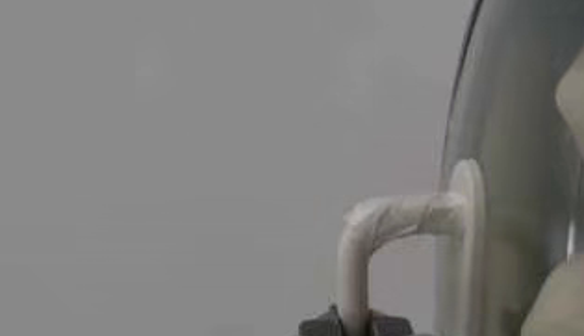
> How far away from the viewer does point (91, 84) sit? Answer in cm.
I'd estimate 53.5 centimeters.
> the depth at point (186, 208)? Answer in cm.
Roughly 52.3 centimeters from the viewpoint.
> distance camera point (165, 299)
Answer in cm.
It's 51.1 centimeters away.
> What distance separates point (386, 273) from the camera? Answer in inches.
Approximately 20.5 inches.
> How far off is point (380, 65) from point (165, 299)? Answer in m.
I get 0.273 meters.
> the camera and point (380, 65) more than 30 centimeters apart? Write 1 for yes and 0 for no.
1
